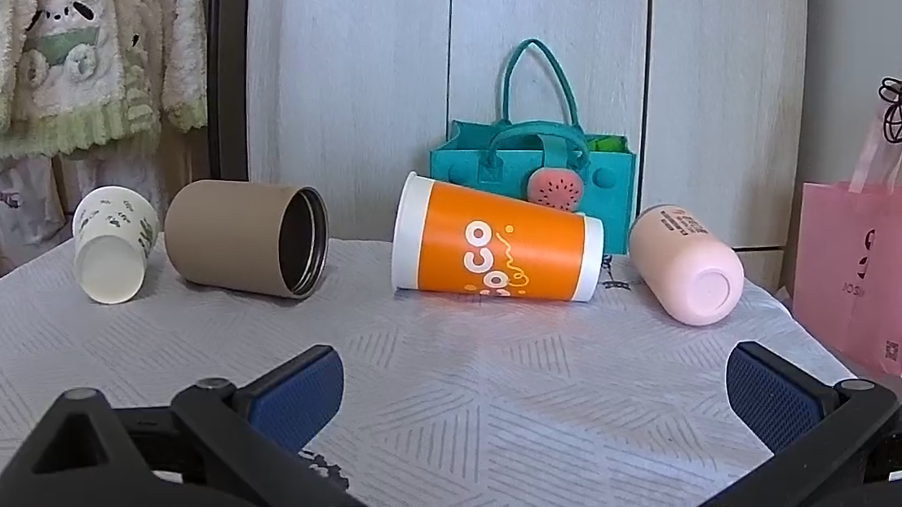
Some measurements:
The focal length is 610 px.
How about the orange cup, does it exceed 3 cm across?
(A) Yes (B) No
A
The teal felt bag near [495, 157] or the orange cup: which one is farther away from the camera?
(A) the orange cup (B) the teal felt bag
B
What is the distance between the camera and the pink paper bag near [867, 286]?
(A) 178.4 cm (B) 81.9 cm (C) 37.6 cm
B
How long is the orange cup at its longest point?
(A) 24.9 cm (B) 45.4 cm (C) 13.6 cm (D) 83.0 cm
C
